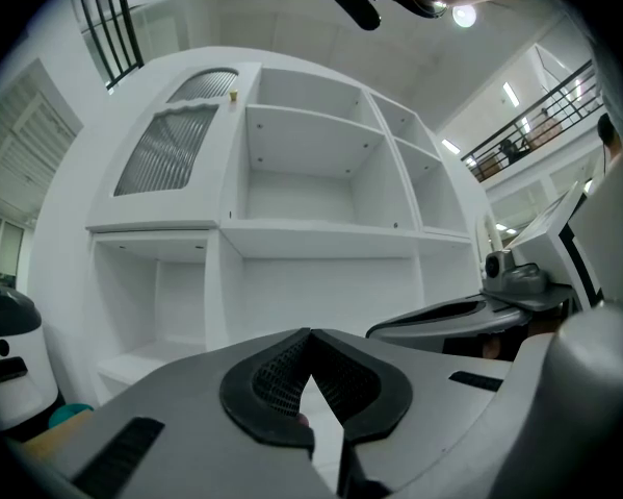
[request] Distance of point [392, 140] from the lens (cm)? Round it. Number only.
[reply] 39
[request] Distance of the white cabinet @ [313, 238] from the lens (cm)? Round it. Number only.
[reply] 29
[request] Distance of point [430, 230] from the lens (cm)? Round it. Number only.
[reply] 34
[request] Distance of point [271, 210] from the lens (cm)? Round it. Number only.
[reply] 49
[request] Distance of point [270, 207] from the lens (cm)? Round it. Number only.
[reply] 49
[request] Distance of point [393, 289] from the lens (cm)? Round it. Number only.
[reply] 55
